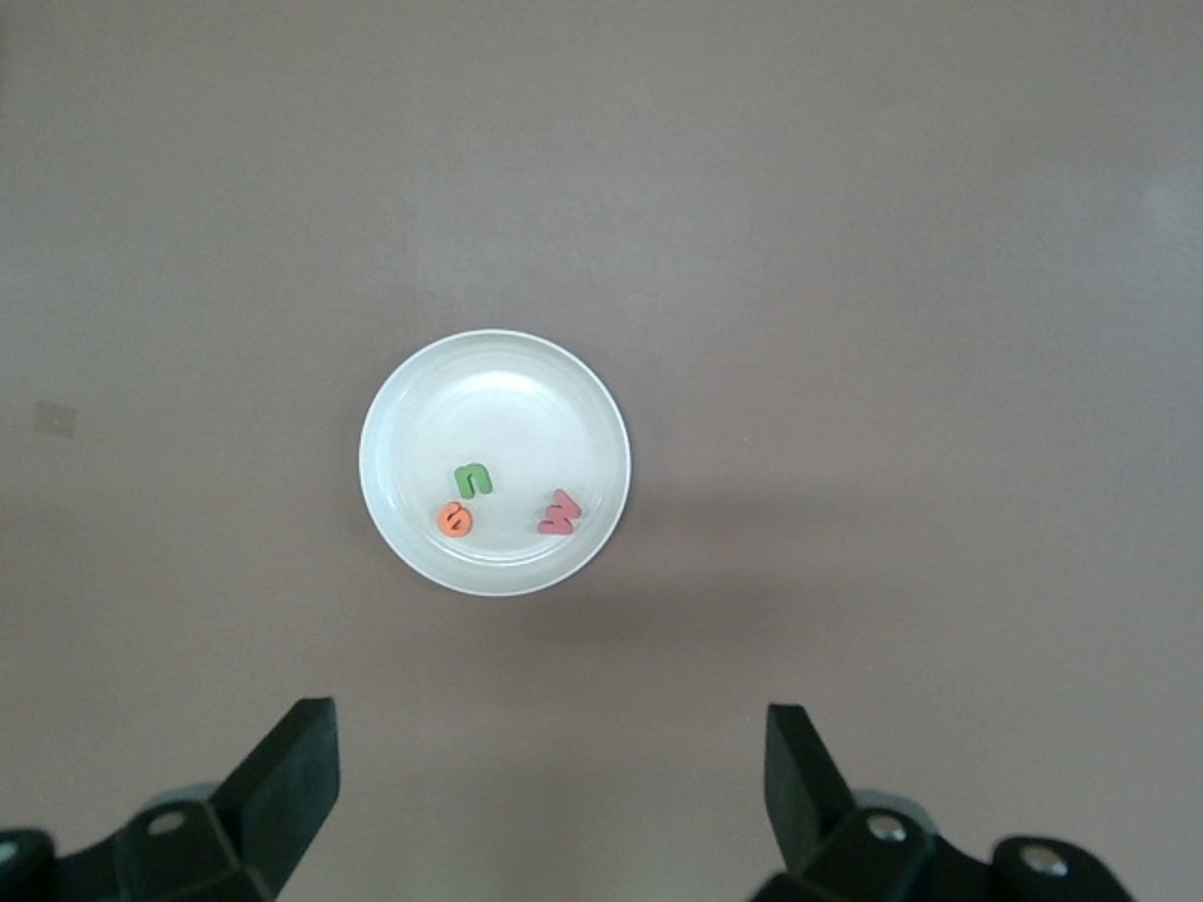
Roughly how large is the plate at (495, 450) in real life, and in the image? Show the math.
Real span ≈ 20.0 cm
Edges: (359, 463), (630, 463)
Span in pixels = 630 - 359 = 271 px
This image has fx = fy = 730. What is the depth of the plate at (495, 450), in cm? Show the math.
Depth = focal length × real span / span in pixels = 730 × 20.0 / 271 = 53.9 cm
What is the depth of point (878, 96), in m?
0.525
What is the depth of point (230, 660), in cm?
57.7
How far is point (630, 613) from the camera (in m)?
0.575
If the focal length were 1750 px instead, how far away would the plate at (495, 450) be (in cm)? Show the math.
Depth = focal length × real span / span in pixels = 1750 × 20.0 / 271 = 129.2 cm
